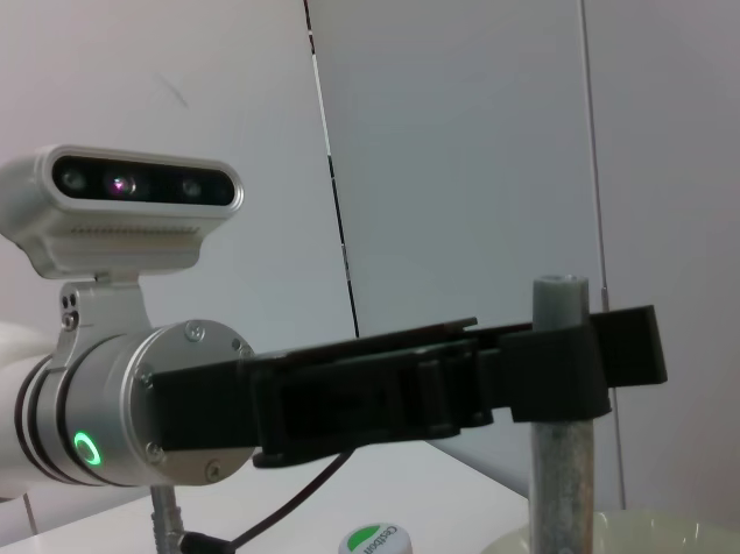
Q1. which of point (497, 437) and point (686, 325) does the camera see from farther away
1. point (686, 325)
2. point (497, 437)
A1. 2

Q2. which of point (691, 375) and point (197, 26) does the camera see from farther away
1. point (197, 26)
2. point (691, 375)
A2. 1

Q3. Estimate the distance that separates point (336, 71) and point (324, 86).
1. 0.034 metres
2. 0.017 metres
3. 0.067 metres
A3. 1

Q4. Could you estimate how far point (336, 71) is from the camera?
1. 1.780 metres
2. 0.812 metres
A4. 2

